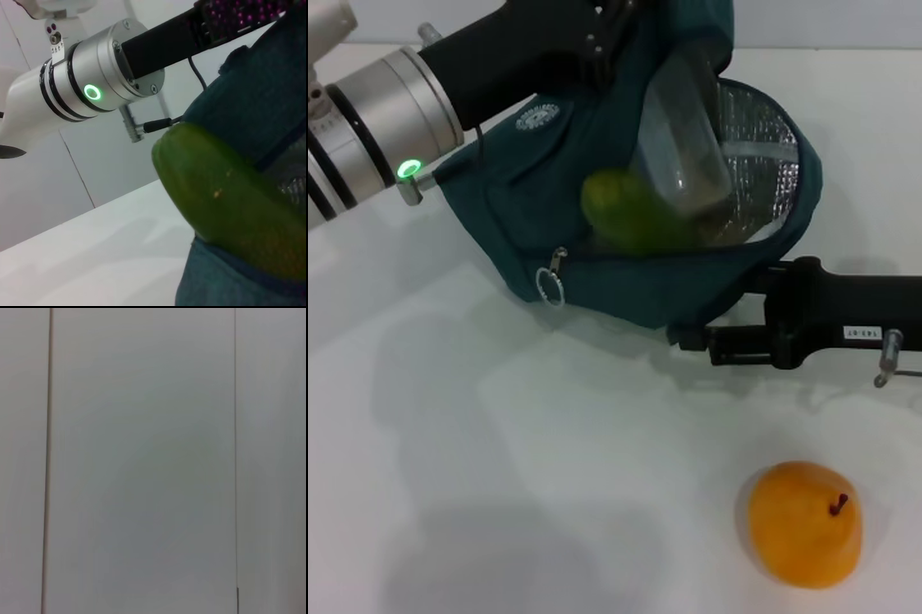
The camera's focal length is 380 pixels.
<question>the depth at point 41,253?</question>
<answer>0.632 meters.</answer>
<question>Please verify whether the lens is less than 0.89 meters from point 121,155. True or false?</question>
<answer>False.</answer>
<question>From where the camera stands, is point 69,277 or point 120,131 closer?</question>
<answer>Point 69,277.</answer>
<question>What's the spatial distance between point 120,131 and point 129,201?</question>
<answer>0.676 meters.</answer>
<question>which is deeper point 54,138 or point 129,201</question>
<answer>Point 54,138.</answer>
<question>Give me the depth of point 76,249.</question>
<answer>0.606 meters.</answer>
